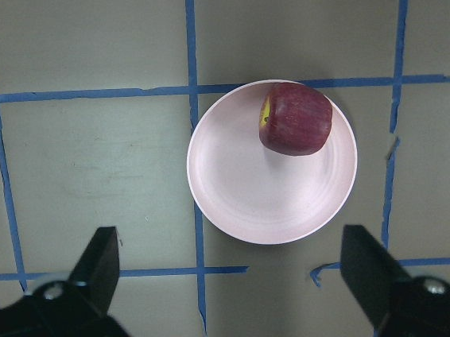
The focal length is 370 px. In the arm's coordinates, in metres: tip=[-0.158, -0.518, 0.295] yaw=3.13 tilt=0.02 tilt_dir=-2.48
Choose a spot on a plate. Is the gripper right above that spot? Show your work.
Plate: at (259, 201)
Going straight down, the gripper lands at: (214, 130)
Error right in the picture ~ 0.055 m
Error up in the picture ~ -0.092 m
Picture right, in the arm's axes = (cos(yaw), sin(yaw)) = (cos(3.13), sin(3.13)) = (-1.000, 0.012)
Picture up, in the arm's axes = (-sin(yaw), cos(yaw)) = (-0.012, -1.000)
Move = error right * picture right + error up * picture up = 0.055 * (-1.000, 0.012) + (-0.092) * (-0.012, -1.000) = (-0.054, 0.093) m
New position = tip + move = (-0.158, -0.518) + (-0.054, 0.093) = (-0.212, -0.425) m
Distance to move = sqrt((-0.054)**2 + 0.093**2) = 0.108 m
Lined up (within 0.02 m)? 0.108 >= 0.02, so no
